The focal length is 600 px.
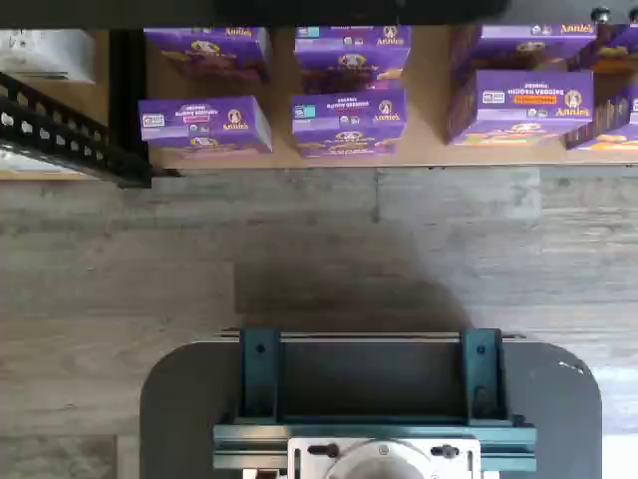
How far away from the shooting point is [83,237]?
40.03 inches

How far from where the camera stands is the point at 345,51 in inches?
28.62

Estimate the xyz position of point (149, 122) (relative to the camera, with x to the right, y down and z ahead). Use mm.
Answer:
(-214, -153, 722)

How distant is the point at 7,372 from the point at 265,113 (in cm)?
62.0

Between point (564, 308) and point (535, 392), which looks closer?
point (535, 392)

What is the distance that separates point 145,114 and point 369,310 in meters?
0.48

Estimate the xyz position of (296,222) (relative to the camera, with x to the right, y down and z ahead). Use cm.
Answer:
(-5.2, -4.8, 100.6)

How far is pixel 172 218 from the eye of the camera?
3.322 ft

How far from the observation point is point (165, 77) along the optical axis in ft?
3.06

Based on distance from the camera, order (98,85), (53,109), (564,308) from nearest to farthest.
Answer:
(53,109)
(98,85)
(564,308)

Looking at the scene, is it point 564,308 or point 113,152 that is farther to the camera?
point 564,308

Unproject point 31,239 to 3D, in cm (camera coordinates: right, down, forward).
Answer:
(-49.8, -1.7, 101.9)

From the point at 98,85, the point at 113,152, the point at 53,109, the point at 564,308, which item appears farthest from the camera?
the point at 564,308

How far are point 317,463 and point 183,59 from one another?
22.19 inches

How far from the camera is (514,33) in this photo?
2.397ft

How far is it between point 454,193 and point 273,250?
0.32m

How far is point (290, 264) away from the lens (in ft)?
3.30

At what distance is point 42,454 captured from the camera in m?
1.03

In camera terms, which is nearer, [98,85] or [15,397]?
[98,85]

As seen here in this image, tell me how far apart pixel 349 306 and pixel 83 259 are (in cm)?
45.5

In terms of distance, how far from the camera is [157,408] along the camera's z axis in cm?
67.7

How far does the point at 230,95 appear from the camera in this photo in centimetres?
92.6

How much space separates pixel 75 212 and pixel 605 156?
852 mm
